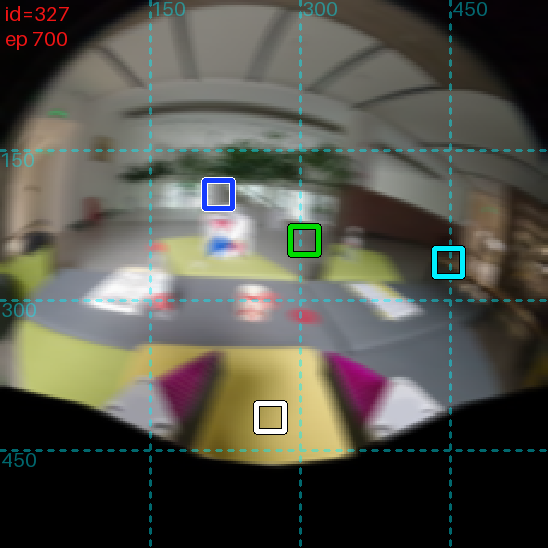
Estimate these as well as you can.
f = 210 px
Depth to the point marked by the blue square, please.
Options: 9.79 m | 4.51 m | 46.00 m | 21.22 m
4.51 m

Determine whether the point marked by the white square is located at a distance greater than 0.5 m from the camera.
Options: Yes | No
No

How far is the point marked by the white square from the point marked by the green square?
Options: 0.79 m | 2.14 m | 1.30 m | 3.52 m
3.52 m

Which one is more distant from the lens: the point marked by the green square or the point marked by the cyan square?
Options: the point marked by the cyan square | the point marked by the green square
the point marked by the green square

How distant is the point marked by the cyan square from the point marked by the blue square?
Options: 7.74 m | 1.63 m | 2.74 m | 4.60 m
4.60 m

